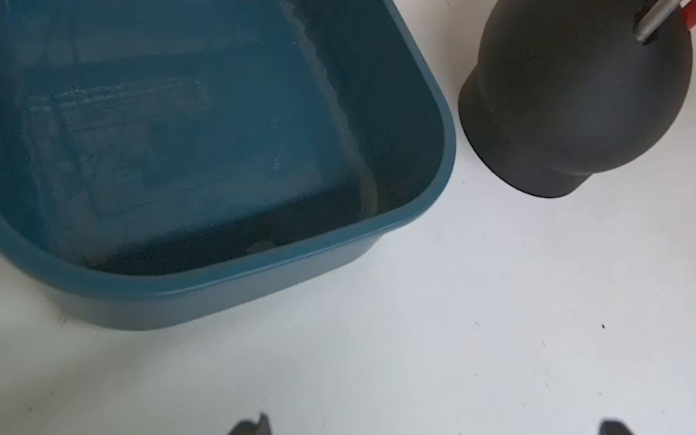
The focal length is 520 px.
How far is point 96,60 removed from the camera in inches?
10.13

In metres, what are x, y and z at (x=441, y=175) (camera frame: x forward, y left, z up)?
(0.205, -0.038, 0.016)

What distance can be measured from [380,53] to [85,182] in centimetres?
13.8

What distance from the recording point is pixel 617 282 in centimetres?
29.3

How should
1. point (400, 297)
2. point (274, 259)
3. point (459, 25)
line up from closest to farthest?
point (274, 259), point (400, 297), point (459, 25)

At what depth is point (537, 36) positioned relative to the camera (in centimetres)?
24.5

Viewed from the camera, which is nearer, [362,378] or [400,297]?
[362,378]

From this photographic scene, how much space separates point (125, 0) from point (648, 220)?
336 millimetres

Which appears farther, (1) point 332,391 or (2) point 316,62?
(2) point 316,62

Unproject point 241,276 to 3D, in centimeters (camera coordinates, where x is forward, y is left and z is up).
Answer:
(16.8, 3.0, -1.6)

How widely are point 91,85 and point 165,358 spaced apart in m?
0.122

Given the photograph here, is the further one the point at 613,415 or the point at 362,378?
the point at 613,415

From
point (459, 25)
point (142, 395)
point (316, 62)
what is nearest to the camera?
point (142, 395)

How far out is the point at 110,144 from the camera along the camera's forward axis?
242mm

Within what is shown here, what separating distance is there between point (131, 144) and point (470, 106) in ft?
0.598

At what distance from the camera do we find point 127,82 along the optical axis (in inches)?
10.11

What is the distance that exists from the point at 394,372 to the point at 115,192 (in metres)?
0.136

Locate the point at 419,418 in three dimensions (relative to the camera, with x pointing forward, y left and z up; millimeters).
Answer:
(227, -32, -78)

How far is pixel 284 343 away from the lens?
0.225 metres

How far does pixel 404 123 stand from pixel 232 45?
0.107m

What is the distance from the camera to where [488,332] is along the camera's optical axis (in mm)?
254

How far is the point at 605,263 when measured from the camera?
0.971 feet

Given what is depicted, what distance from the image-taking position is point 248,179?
0.252 metres
